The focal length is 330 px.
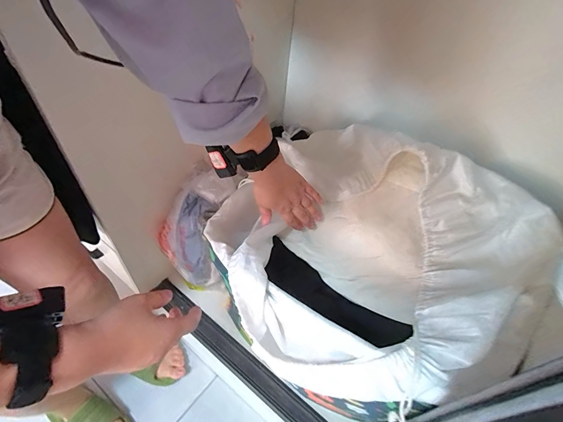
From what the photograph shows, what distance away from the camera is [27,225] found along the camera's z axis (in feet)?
1.502

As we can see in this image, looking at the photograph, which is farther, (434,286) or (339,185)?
(339,185)

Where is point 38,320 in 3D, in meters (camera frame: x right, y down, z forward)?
(-0.208, 0.094, 0.279)

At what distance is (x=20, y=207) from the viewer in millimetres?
441

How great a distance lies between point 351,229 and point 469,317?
0.735 ft

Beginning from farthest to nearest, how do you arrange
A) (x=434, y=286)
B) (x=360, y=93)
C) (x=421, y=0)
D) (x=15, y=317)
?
(x=360, y=93)
(x=421, y=0)
(x=434, y=286)
(x=15, y=317)

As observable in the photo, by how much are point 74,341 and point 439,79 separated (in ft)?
2.675

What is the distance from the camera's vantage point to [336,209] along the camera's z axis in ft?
2.025

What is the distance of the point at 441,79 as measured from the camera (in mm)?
750

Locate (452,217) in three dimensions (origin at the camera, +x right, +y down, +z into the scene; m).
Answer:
(0.293, 0.012, 0.580)

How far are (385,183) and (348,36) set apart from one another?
0.443 m

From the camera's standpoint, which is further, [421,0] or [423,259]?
[421,0]

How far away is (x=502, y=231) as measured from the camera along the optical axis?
1.831ft

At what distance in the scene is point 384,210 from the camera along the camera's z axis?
607 millimetres

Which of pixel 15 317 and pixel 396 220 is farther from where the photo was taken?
pixel 396 220

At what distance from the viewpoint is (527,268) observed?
529 mm

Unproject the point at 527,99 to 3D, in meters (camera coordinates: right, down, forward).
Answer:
(0.448, -0.203, 0.623)

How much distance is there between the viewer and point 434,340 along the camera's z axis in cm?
46.2

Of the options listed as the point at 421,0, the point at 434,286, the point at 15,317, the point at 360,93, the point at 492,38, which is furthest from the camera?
the point at 360,93

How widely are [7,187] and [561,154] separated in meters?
0.890

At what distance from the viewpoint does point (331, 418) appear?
77.4 cm

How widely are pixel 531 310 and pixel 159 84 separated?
55.9 cm

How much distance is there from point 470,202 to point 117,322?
563 mm
